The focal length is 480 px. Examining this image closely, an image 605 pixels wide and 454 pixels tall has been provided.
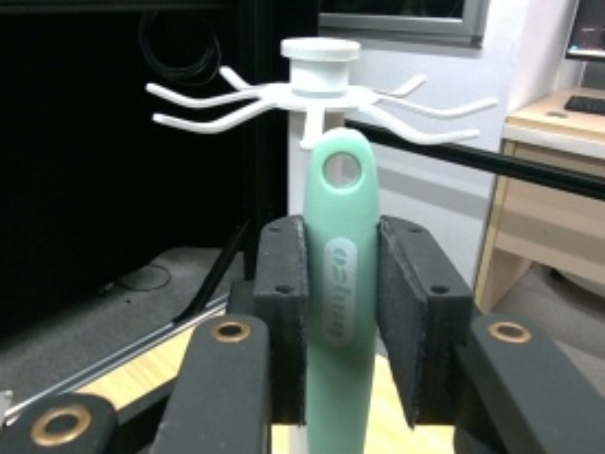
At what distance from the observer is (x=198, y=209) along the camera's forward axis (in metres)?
1.92

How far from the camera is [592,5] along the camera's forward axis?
1.41 meters

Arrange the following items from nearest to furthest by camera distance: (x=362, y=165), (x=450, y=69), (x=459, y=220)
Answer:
1. (x=362, y=165)
2. (x=450, y=69)
3. (x=459, y=220)

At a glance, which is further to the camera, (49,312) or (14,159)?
(49,312)

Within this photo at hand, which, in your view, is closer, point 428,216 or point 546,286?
point 428,216

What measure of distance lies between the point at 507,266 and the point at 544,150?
1.801 ft

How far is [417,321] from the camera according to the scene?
0.08m

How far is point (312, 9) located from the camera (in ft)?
4.57

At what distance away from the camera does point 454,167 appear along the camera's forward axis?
1.48 meters

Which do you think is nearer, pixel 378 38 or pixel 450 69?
pixel 450 69

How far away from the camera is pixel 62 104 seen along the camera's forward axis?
1.36 m

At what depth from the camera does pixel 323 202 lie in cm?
10.5

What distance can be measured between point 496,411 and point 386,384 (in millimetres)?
581

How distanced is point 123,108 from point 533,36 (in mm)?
1233

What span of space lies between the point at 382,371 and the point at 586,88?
61.28 inches

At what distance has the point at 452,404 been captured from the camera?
3.12 inches

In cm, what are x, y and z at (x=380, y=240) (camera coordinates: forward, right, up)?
(11.0, 1.8, -0.3)

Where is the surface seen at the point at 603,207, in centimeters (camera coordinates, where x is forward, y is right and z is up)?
(127.2, 80.7, 5.3)

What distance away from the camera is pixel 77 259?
5.187ft

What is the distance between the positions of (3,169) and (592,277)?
1675mm

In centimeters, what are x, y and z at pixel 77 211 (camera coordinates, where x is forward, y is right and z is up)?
(151.8, -71.9, 4.9)

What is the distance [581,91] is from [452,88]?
0.58 metres

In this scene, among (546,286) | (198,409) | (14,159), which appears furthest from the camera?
(546,286)
